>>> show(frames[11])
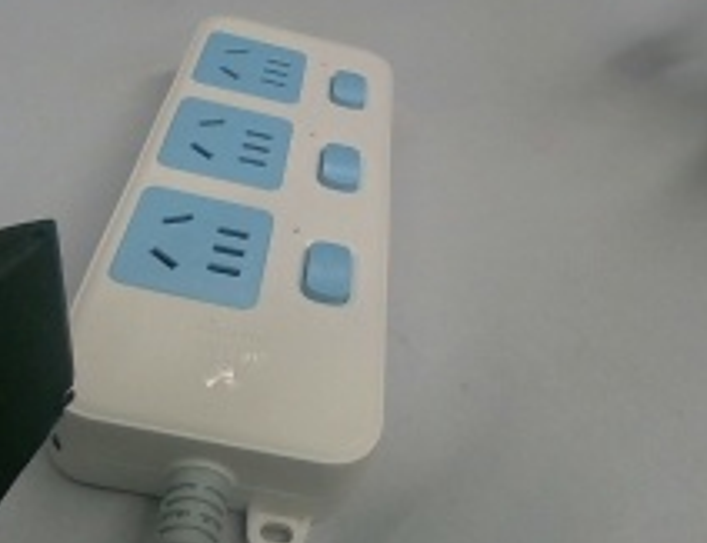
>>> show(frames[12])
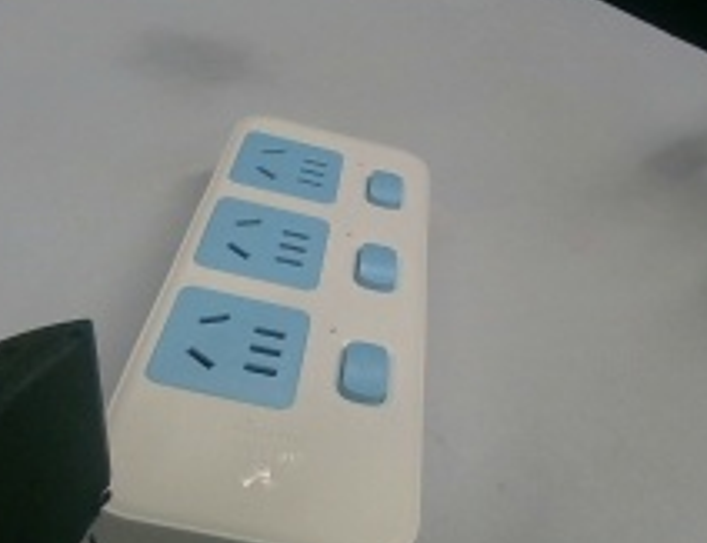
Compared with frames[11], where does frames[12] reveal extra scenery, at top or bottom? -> top
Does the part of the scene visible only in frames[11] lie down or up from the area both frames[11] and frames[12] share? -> down
